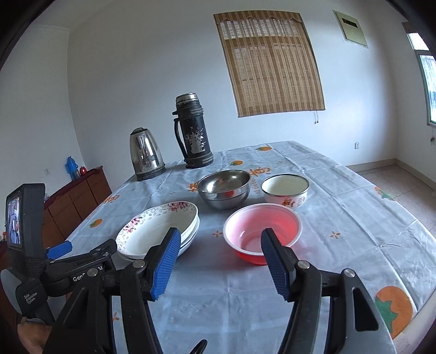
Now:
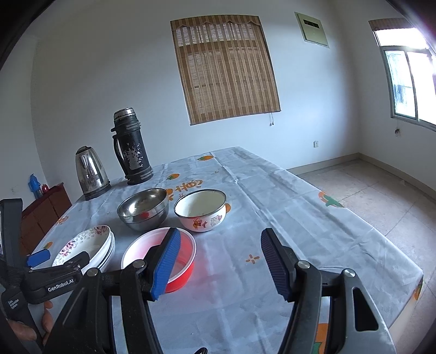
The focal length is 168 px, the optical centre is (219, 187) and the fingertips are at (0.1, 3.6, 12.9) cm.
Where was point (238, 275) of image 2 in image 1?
[327, 248]
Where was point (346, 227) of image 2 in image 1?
[398, 216]
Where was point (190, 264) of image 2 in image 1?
[299, 234]
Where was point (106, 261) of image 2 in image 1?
[193, 237]
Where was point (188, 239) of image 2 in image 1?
[289, 214]
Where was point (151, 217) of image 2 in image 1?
[237, 196]
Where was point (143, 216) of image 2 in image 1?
[228, 194]
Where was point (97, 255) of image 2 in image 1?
[188, 229]
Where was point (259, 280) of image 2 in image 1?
[343, 251]
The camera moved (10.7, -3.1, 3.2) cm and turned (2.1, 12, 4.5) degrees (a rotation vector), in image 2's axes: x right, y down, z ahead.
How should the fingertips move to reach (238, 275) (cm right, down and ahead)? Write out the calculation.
Match in image 1: (327, 248)
Lens distortion: too large to triangulate
Estimated depth: about 21.5 cm
Right of the camera: about 2.7 cm
Down from the camera: about 12.6 cm
Offset = (right, down, depth) - fingertips = (2.7, 12.6, 21.5) - (0.1, 3.6, 12.9) = (2.6, 9.0, 8.6) cm
Between the fingers? no
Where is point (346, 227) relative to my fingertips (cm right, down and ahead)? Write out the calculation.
Match in image 1: (398, 216)
Lens distortion: too large to triangulate
Estimated depth: about 23.7 cm
Right of the camera: about 23.5 cm
Down from the camera: about 7.4 cm
Offset = (right, down, depth) - fingertips = (23.5, 7.4, 23.7) - (0.1, 3.6, 12.9) = (23.4, 3.8, 10.8) cm
Between the fingers? no
